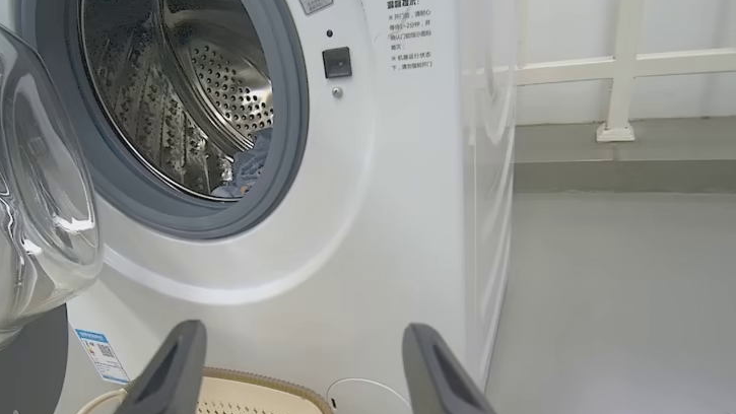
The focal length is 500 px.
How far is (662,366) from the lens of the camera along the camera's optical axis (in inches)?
26.11

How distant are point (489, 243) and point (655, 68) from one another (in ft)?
2.208

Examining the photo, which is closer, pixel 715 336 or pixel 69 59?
pixel 69 59

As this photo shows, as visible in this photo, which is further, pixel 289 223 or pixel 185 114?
pixel 185 114

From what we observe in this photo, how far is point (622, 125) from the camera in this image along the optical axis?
3.405 ft

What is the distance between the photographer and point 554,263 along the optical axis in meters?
0.899

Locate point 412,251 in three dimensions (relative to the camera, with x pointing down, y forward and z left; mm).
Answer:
(37, 421, -36)

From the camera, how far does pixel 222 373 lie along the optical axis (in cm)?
53.9

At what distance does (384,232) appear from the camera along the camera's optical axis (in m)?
0.422

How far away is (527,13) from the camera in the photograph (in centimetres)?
103.2

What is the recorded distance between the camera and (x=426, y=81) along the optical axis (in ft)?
1.173

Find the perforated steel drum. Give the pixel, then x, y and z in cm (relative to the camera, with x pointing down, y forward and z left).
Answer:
(188, 73), at (-19.3, 70.4, 25.8)

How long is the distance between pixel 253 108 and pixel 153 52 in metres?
0.156

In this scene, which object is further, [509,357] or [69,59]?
[509,357]

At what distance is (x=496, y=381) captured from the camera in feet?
2.176

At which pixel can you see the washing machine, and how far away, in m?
(391, 225), 0.417 m

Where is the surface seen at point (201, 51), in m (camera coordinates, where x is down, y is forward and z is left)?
(-0.223, 0.705, 0.237)

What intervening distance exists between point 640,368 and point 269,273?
487 millimetres

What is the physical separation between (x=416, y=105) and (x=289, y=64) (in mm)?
106
